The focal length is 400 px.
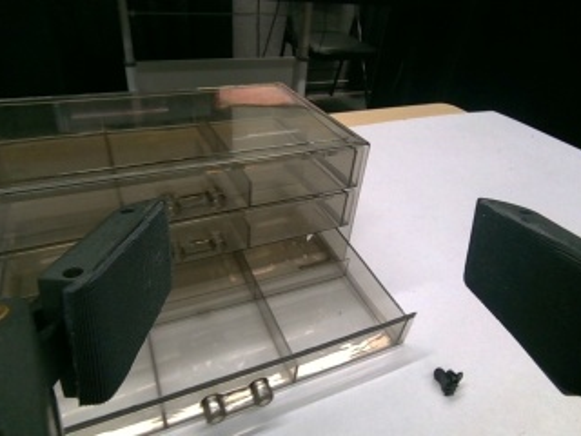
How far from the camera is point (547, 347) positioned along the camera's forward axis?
0.079 m

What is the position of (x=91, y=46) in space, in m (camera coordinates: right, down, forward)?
(-0.800, -0.691, 1.584)

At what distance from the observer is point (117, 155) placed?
0.288m

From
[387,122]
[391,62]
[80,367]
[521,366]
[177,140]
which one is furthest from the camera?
[391,62]

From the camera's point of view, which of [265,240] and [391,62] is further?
[391,62]

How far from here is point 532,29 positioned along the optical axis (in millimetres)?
992

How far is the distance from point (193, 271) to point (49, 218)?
0.113 metres

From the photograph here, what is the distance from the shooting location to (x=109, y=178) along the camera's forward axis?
197mm

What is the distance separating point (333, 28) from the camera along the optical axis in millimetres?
2448

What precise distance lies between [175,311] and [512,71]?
114.4cm

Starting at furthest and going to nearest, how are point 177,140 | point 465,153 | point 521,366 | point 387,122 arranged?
point 387,122
point 465,153
point 177,140
point 521,366

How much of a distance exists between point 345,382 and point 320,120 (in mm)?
176

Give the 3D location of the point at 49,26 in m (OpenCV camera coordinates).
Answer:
(-0.882, -0.703, 1.442)

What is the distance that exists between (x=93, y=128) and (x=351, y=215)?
0.196m

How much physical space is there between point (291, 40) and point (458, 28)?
1056 mm

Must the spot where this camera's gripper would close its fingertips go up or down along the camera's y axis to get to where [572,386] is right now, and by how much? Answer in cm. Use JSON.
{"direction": "down", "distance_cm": 3.0}

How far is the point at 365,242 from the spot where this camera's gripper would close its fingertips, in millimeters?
231

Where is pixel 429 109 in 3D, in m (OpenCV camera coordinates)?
(0.242, -0.188, 0.684)

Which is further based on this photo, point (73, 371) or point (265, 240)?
point (265, 240)

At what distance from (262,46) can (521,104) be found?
1381mm

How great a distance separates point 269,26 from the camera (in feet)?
6.565

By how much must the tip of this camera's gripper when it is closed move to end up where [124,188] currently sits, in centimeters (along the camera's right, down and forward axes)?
(-9.6, -1.7, 9.1)

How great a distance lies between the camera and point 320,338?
251 millimetres

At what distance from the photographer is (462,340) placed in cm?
26.0

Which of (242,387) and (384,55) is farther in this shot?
(384,55)

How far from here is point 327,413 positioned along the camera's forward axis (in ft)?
0.700

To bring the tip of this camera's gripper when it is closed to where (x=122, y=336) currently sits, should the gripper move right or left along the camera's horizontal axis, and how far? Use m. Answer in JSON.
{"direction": "left", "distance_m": 0.044}
